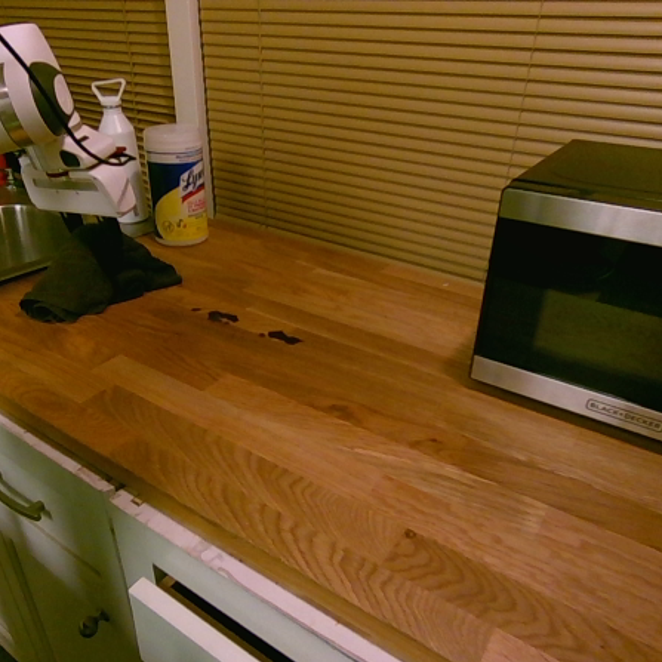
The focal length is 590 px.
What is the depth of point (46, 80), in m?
0.687
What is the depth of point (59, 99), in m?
0.708
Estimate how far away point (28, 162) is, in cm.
87.7
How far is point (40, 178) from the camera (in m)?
0.881
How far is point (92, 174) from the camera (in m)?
0.797
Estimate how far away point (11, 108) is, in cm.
67.8
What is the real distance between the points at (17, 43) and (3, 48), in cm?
1.7
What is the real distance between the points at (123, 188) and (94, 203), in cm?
5.6
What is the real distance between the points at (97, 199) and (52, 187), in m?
0.092
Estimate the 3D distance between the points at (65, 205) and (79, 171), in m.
0.099
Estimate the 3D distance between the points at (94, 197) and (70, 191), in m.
0.049
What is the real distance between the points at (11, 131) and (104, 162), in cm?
13.8
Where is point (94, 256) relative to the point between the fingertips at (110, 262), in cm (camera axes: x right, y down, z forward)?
-3.1, -1.2, 1.2
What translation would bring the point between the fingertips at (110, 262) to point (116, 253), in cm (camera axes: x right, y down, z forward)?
2.3, -0.7, -4.4
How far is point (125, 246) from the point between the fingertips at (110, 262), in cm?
5.5
